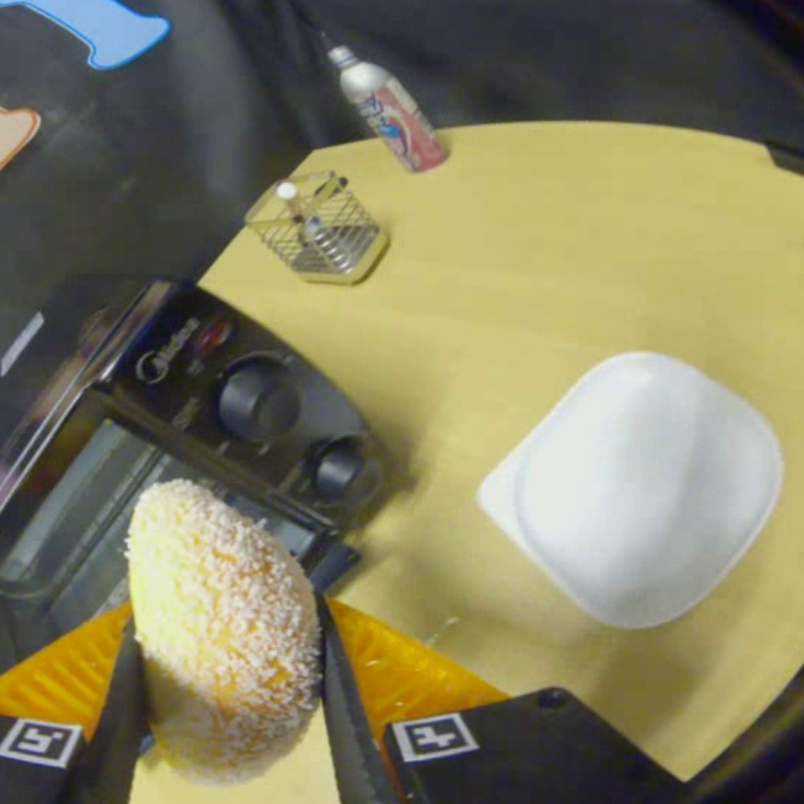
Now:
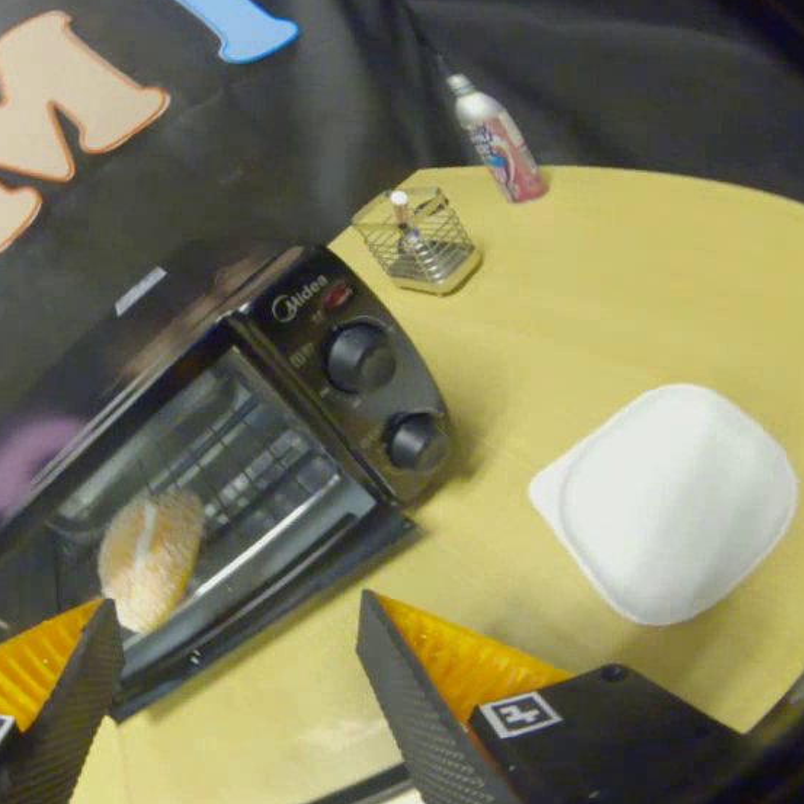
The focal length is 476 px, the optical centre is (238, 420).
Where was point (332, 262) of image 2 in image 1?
[201, 298]
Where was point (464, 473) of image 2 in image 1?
[406, 484]
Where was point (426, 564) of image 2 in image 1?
[382, 588]
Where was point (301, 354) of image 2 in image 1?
[185, 413]
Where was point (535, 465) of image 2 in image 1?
[483, 466]
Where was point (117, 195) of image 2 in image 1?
[0, 230]
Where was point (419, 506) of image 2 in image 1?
[364, 527]
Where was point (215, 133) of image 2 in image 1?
[95, 146]
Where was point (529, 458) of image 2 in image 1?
[475, 459]
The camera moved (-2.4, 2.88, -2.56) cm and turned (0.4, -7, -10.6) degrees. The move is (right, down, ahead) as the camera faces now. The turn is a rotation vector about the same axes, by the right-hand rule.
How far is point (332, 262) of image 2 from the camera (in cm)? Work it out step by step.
Match in image 1: (201, 298)
Lens distortion: too large to triangulate
Depth by eye ~ 19.2 cm
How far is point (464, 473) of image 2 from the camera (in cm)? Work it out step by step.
Match in image 1: (406, 484)
Lens distortion: too large to triangulate
Depth by eye ~ 29.2 cm
